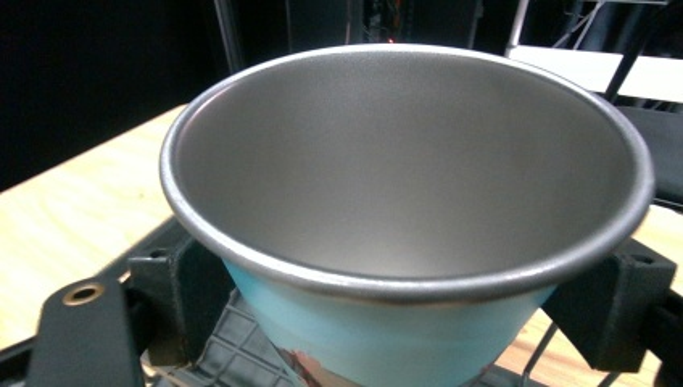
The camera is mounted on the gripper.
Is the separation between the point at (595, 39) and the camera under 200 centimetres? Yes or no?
yes
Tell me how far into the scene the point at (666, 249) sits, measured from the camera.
28.4 centimetres
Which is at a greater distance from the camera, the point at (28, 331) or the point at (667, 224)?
the point at (667, 224)
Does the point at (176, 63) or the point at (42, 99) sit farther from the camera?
the point at (176, 63)
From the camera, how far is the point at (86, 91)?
104.2 centimetres
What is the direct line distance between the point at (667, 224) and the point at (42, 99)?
131.3 centimetres
